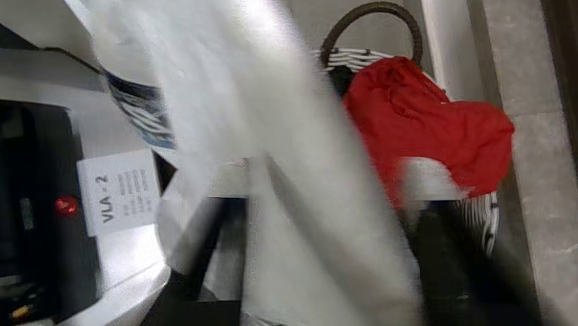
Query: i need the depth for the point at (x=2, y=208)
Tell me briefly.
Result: The camera is separated from the point at (x=2, y=208) by 47.5 centimeters.
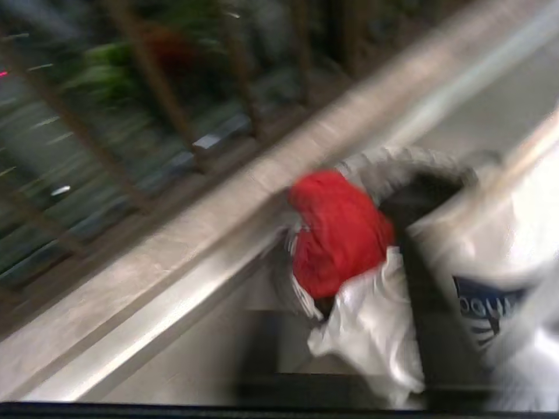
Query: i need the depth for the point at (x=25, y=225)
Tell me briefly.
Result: The camera is separated from the point at (x=25, y=225) by 59.1 centimeters.
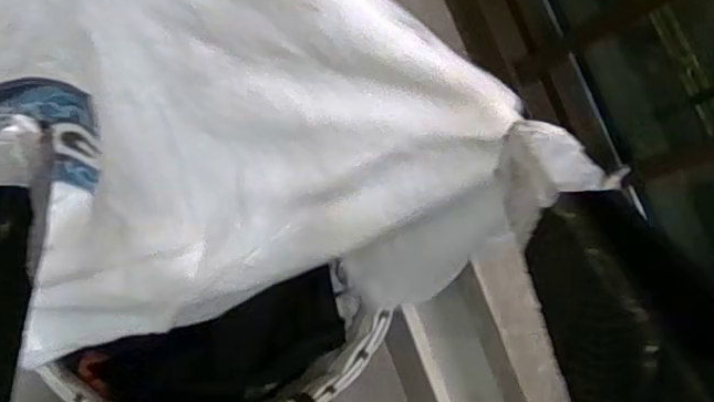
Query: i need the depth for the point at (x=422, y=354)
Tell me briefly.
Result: The camera is separated from the point at (x=422, y=354) by 87.0 centimeters.
